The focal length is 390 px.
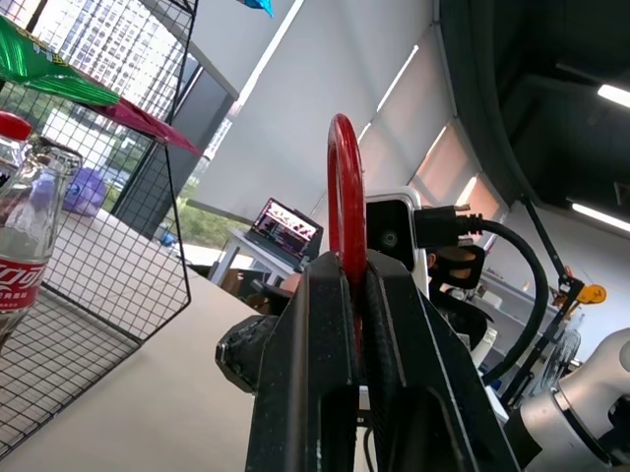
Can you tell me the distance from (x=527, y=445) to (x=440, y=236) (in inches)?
9.92

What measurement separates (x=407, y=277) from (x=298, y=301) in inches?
0.88

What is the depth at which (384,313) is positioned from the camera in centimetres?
6.9

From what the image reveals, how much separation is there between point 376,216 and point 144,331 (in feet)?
1.166

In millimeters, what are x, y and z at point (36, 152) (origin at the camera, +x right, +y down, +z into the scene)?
(-166, -51, 228)

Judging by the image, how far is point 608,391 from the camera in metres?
0.302

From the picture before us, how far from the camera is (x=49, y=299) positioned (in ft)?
1.337

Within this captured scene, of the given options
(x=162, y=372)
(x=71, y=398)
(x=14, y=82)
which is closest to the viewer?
(x=14, y=82)

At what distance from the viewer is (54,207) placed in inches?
9.56

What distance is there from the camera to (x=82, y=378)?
32.6cm

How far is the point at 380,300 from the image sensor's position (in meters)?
0.072

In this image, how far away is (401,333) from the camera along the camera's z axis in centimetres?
6.5

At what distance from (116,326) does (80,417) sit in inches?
5.78

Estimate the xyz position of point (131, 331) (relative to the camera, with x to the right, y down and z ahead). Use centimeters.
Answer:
(-20.6, 10.5, 43.0)

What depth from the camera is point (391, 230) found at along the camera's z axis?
19.4 centimetres

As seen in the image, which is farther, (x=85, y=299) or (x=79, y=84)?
(x=85, y=299)

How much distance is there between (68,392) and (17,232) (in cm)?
14.5

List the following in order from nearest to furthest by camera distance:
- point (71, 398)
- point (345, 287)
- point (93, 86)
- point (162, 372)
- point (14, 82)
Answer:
1. point (345, 287)
2. point (14, 82)
3. point (93, 86)
4. point (71, 398)
5. point (162, 372)

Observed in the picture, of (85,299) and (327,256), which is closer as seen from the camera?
(327,256)

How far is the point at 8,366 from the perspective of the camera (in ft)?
0.973

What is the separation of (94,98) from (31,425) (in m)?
0.220

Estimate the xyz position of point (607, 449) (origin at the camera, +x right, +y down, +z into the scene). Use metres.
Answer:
(0.221, 0.161, 0.291)

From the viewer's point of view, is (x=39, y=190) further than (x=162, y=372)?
No
